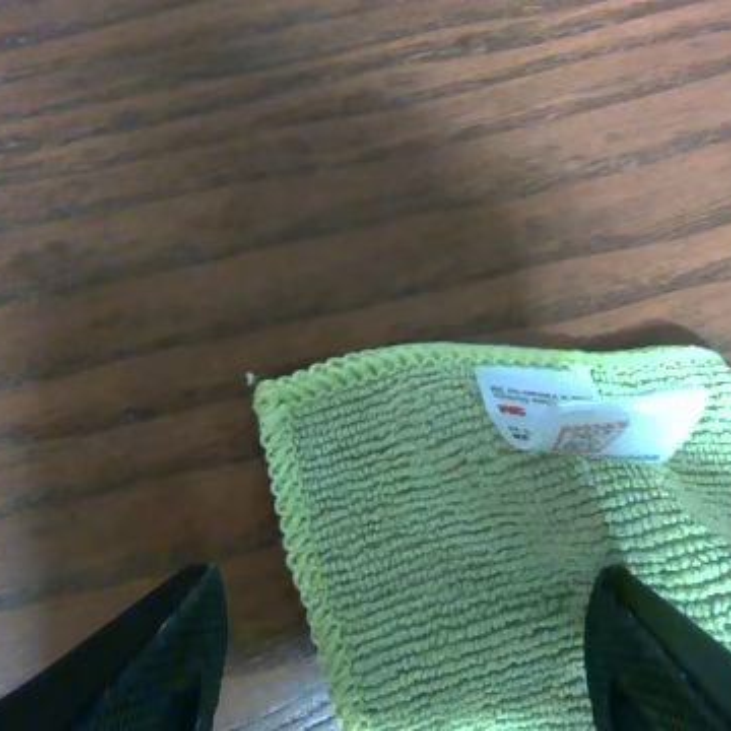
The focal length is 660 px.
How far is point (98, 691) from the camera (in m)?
0.060
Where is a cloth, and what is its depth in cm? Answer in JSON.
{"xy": [457, 530], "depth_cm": 10.2}
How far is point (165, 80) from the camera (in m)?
0.107
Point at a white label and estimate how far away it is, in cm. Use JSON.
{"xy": [551, 415], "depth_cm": 10.7}
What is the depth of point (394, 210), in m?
0.113
